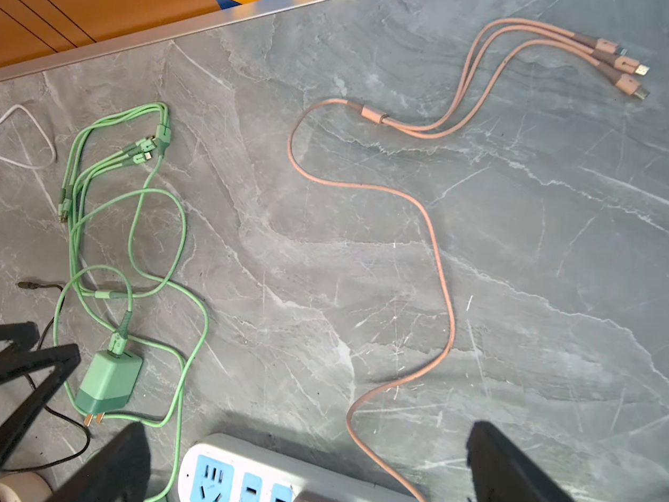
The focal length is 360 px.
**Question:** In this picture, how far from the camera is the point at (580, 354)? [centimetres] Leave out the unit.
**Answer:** 26.7

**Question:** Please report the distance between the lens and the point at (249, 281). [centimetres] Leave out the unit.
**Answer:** 33.2

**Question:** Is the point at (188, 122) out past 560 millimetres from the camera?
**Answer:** No

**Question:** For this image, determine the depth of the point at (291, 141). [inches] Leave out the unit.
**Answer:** 13.7

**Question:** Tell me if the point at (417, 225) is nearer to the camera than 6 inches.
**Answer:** No

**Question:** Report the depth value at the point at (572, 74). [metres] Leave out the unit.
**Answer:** 0.301

